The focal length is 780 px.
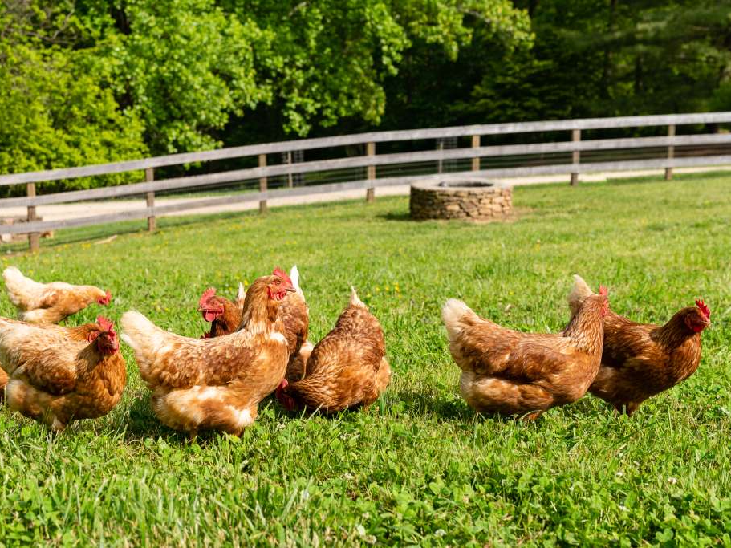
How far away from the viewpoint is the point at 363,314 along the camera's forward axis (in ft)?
18.4

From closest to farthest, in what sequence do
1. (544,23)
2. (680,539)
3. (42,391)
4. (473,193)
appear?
(680,539), (42,391), (473,193), (544,23)

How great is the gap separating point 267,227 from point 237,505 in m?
11.7

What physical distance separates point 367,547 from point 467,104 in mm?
30462

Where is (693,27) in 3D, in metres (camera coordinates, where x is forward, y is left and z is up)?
(26.69, -11.11, 8.35)

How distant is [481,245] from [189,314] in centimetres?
513

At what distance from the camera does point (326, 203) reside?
19.2m

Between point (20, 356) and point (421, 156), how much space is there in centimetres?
1486

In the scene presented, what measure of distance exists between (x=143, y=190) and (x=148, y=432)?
11731 millimetres

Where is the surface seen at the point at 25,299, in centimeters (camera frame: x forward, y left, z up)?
(663, 292, -22)

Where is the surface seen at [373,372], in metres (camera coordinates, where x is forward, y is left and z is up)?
(5.17, -0.05, -0.65)

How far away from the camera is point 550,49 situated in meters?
31.9

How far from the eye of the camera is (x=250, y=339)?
455cm

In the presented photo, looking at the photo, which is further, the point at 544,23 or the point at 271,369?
the point at 544,23

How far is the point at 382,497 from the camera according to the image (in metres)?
3.86

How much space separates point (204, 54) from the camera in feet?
72.6

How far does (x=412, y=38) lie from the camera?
105 ft

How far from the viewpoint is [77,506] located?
3597 millimetres

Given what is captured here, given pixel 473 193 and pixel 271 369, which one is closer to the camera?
pixel 271 369

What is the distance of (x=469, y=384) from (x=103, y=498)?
7.28 ft

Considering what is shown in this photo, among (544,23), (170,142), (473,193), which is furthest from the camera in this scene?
(544,23)

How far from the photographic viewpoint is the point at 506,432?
15.3 feet

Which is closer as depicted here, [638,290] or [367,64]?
[638,290]
